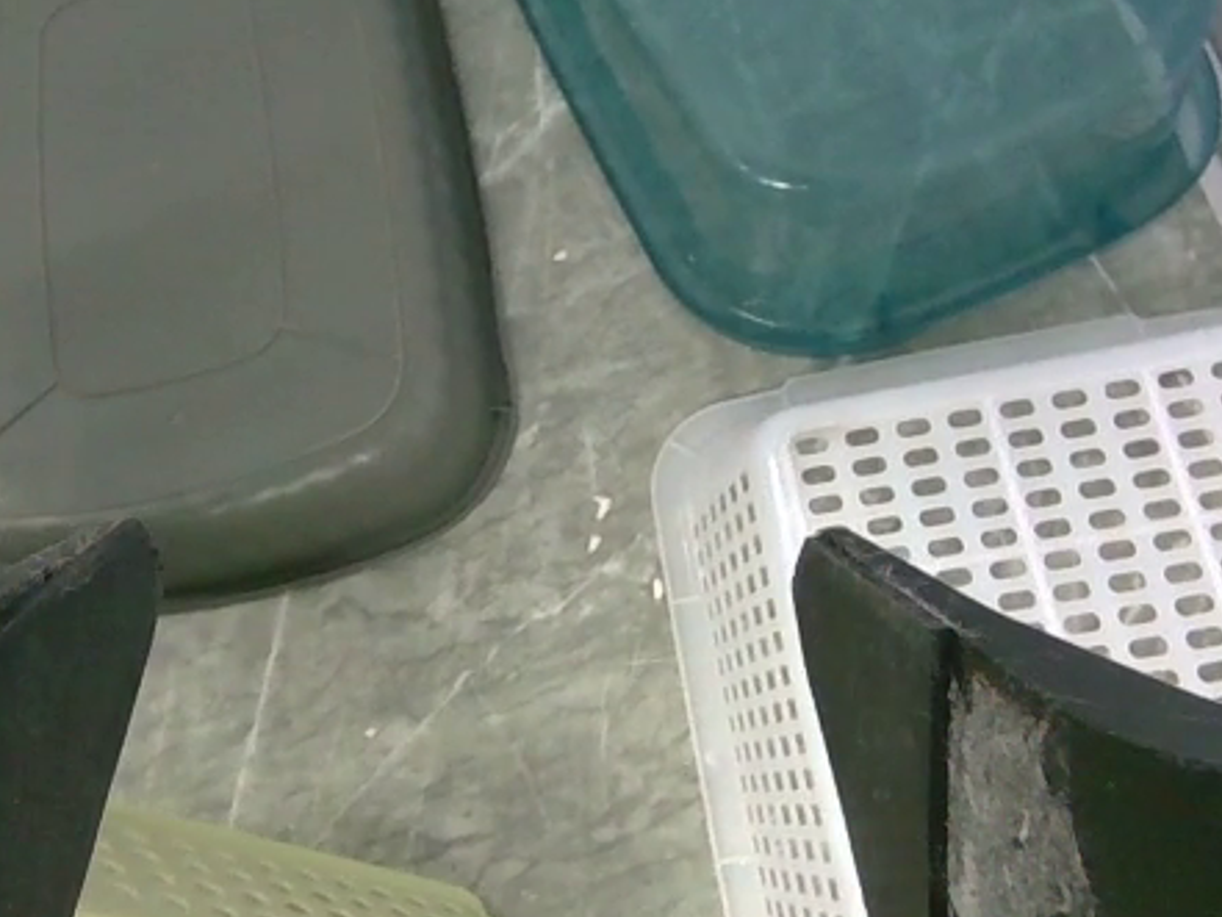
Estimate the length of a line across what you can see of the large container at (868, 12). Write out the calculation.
Real span ≈ 26.8 cm
Edge pixels: (547, 55), (1203, 55)
Span in the image = 1203 - 547 = 656 px
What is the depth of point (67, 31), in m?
0.495
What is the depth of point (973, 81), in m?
0.477
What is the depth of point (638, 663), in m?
0.429
